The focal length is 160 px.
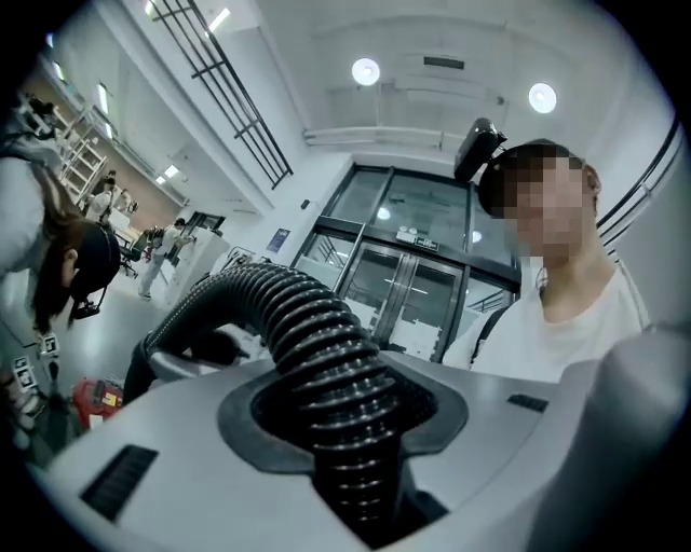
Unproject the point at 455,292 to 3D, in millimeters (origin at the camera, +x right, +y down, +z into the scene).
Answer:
(1553, 296, 2042)

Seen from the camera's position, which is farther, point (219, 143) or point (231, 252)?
point (231, 252)

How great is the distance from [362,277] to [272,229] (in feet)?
6.272

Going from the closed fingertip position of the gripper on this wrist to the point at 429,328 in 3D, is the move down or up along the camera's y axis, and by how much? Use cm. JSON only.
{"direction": "down", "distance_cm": 70.0}

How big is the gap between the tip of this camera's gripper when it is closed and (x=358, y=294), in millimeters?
2304

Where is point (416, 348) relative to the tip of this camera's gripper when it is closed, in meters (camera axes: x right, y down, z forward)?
(0.918, 0.951, 1.799)

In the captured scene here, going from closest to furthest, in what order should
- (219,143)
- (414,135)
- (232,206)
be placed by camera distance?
(219,143), (414,135), (232,206)

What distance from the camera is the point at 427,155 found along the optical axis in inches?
109.26

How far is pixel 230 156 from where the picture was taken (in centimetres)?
202.6

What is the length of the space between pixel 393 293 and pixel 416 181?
2577 mm

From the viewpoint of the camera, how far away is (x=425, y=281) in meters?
2.213

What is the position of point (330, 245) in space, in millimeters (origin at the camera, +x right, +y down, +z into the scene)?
(-258, -489, 2959)

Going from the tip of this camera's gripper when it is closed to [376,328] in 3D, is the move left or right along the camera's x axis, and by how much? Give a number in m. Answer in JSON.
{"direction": "right", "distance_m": 0.416}

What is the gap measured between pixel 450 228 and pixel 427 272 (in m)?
1.035

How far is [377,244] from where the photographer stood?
262.6 cm

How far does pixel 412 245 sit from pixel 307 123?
4056 mm

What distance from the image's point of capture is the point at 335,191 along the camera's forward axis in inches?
130.18

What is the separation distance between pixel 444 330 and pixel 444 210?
2.151 m

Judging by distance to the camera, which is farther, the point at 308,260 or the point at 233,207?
the point at 233,207

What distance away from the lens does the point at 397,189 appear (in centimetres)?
313.9

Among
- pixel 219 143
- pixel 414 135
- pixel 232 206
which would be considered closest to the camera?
pixel 219 143

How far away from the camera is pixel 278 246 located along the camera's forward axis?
2.686 metres

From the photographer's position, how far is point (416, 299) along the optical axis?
2.158 metres

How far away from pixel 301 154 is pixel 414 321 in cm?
453.7

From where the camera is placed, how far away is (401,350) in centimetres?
194.2

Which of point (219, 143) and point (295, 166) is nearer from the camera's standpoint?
point (219, 143)

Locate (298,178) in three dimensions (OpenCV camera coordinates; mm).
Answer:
(-1068, -2158, 3387)
